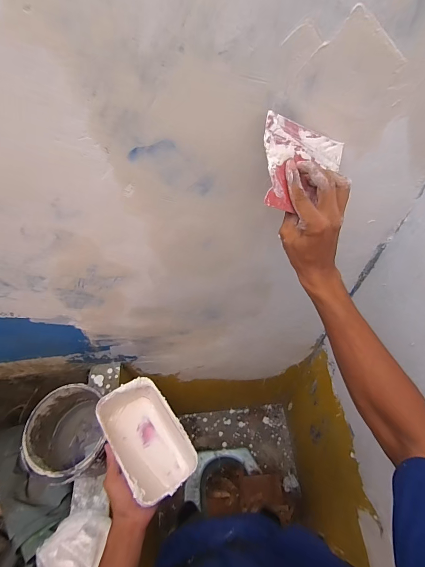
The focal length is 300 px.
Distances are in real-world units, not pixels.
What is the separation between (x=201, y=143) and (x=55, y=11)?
18.5 cm

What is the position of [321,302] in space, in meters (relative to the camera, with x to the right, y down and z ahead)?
(0.140, 0.025, 0.390)

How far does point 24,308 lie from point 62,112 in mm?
456

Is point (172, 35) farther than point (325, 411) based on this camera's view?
No

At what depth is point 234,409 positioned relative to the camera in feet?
5.182

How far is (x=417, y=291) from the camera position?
518mm

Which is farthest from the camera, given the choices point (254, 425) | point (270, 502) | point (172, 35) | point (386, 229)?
point (254, 425)

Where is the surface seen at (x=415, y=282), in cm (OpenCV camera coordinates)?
(34.8, -0.1, 52.1)

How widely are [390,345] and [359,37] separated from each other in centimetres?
50.9

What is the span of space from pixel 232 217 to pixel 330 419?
0.808 m

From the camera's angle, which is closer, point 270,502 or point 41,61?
point 41,61

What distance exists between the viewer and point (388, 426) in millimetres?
357

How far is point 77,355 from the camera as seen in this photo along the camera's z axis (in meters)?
0.881

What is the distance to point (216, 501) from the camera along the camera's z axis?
139.1 cm

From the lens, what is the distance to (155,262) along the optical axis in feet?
1.920

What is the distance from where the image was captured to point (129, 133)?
0.372 meters

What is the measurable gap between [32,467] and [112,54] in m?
0.746

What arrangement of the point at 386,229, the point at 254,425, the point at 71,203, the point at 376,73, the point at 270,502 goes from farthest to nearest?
the point at 254,425
the point at 270,502
the point at 386,229
the point at 71,203
the point at 376,73

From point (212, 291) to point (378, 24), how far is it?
50.0cm

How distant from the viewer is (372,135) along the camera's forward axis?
403mm

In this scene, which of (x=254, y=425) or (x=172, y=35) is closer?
(x=172, y=35)

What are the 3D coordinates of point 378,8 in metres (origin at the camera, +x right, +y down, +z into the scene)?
(0.160, -0.266, 0.293)

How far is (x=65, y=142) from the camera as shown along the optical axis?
378 millimetres
